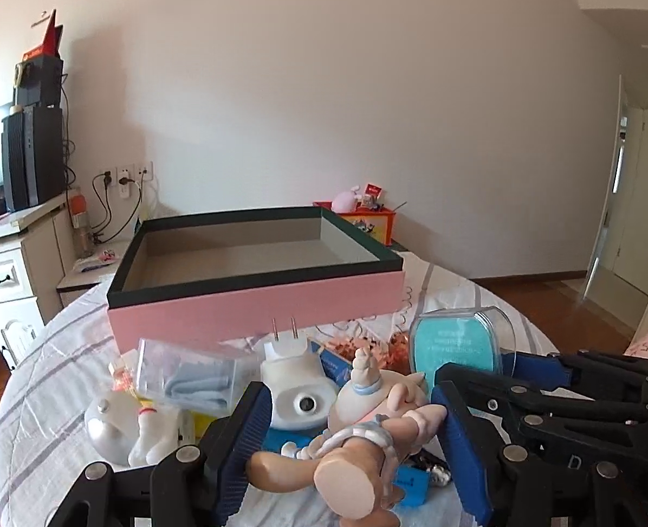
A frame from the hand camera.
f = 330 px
1. Estimate the camera's range to the spot at 466,154.
1.70 m
2. Please compare the spot at 492,354 and the spot at 301,200 and say which is nearer to the camera.
The spot at 492,354
3. Give the depth of the spot at 268,147 relative to the camera.
1.39 m
4. Now find how far the spot at 209,476 is from the spot at 214,315.
0.21 m
5. Tell me how far into the scene the spot at 214,315 sits, measured from the camera.
0.27 m
6. I'd like the distance from the camera to the spot at 482,56.
1.50 m
7. What is the depth value of the spot at 209,476?
0.07 m
